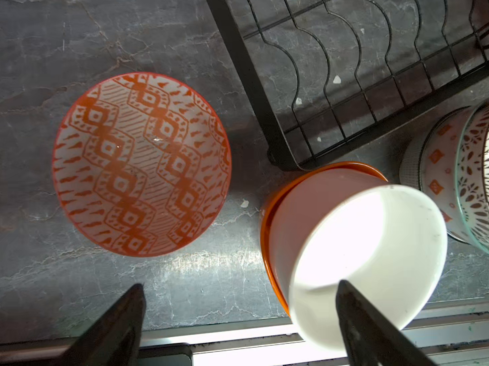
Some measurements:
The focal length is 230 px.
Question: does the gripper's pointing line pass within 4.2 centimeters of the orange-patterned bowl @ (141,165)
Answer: No

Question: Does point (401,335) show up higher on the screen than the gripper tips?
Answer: No

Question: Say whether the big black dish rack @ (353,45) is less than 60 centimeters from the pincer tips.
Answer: Yes

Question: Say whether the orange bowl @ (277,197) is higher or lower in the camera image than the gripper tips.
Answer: Higher

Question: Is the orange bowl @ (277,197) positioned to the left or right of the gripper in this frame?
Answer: Right

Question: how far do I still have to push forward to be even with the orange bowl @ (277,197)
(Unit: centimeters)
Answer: 7.3 centimeters

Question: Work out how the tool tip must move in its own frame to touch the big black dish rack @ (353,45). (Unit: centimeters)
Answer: 12.6 centimeters to the right, then 8.7 centimeters up, then 21.0 centimeters forward

